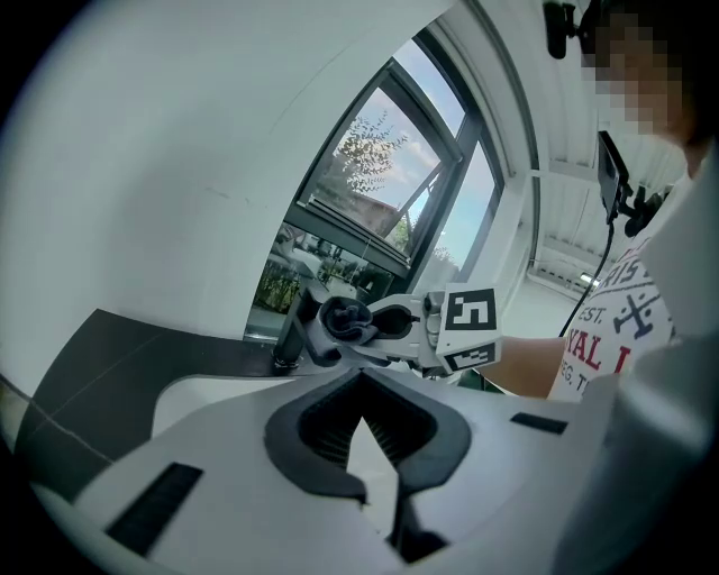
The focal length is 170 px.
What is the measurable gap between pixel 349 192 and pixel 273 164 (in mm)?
478

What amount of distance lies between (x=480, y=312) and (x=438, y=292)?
5.9cm

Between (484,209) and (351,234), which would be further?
(484,209)

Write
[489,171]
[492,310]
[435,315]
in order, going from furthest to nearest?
[489,171], [435,315], [492,310]

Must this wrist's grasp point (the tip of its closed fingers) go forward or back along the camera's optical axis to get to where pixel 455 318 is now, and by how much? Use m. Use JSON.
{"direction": "forward", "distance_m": 0.053}

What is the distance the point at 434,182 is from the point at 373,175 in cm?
46.7

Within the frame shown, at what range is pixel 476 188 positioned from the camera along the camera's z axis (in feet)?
4.08

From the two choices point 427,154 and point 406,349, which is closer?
point 406,349

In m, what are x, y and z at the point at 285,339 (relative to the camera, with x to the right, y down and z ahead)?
(-0.144, 0.107, 0.309)

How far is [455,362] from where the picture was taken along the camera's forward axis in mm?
157

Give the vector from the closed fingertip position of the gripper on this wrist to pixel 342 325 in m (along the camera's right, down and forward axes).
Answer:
(-0.028, -0.008, 0.080)

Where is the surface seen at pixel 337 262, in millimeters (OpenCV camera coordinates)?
(-112, -117, 850)

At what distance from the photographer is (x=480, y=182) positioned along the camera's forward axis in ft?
4.09

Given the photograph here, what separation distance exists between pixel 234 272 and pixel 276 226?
0.12 meters

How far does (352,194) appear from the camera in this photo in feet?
2.26

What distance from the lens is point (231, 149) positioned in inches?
8.03

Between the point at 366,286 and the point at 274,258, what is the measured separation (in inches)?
21.61

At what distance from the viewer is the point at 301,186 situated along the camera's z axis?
53.3 centimetres

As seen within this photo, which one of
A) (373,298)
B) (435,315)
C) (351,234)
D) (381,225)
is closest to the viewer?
(435,315)

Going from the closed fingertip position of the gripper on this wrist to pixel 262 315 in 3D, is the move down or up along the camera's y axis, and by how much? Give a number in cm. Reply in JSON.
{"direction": "down", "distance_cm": 10.1}

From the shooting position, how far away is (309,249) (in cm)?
75.1

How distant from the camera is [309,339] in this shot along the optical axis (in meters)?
0.25

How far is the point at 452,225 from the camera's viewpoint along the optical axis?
1.23 metres

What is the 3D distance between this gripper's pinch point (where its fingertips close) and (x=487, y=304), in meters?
0.13

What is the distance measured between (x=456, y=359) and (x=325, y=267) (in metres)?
0.75

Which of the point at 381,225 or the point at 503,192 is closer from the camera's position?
the point at 381,225

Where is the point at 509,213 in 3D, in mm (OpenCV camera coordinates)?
(1497, -716, 1300)
